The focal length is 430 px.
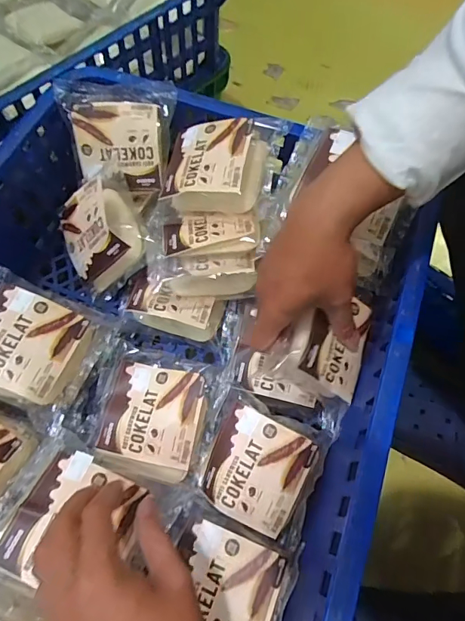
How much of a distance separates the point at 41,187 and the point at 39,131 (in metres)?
0.06

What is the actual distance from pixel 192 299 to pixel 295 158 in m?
0.17

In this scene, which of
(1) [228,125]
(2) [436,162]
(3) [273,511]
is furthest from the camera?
(1) [228,125]

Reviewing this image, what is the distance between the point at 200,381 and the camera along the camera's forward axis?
16.14 inches

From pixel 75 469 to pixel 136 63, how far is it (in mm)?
497

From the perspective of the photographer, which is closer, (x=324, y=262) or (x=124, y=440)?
(x=324, y=262)

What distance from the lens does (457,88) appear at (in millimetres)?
255

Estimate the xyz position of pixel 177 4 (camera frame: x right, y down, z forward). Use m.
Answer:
(-0.068, -0.378, 0.529)

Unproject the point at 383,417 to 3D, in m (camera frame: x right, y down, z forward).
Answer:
(0.115, 0.081, 0.323)

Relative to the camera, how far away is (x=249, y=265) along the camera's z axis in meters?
0.42

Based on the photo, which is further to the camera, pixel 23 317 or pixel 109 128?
pixel 109 128

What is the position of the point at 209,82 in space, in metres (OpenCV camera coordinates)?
(-0.036, -0.354, 0.663)

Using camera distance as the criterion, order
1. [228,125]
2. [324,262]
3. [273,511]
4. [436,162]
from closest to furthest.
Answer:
1. [436,162]
2. [324,262]
3. [273,511]
4. [228,125]

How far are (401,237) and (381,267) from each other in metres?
0.03

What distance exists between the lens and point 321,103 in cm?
83.3

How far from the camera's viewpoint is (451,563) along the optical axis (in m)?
0.52

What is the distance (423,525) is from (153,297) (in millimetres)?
441

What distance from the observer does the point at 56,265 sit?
0.51m

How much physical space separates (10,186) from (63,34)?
0.978 feet

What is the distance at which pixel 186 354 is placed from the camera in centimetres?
47.4

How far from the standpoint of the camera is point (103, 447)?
40.0 centimetres

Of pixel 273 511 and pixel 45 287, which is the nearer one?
pixel 273 511

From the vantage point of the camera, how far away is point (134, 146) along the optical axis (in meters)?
0.45
